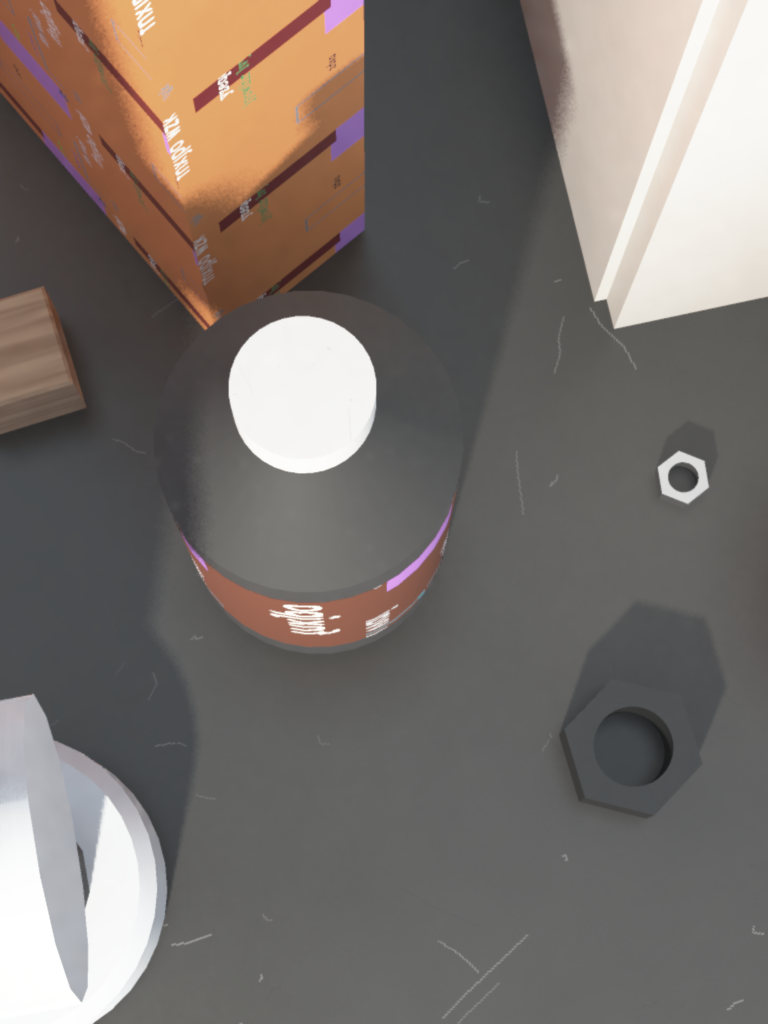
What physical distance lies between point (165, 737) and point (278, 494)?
0.460 feet

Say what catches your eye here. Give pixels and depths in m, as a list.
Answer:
- nut [689,465]: 0.583 m

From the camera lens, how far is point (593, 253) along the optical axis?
582mm

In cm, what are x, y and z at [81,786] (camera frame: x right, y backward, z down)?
(-7.6, -53.5, 6.9)

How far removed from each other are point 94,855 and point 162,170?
0.174m

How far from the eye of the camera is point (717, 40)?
0.414 m

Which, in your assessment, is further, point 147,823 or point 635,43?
point 147,823

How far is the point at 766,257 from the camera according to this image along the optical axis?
1.830ft

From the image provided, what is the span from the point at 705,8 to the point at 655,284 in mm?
156

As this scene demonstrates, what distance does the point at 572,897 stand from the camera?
0.565 metres

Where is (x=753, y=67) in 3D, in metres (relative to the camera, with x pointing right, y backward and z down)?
(0.073, -0.419, -0.087)

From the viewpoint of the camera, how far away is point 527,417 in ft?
1.938

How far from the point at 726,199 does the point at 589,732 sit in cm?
14.5

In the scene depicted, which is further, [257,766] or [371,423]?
[257,766]

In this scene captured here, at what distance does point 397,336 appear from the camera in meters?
0.477

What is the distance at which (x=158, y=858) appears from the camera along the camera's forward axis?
548 mm

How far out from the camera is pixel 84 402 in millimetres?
588

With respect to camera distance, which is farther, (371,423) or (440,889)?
(440,889)
